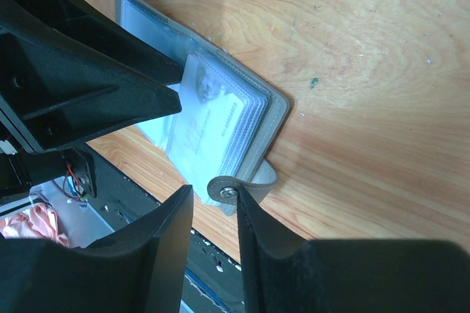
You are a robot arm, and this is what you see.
Question: From the TCP, which is closer: the grey card holder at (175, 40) or the strap?
Answer: strap

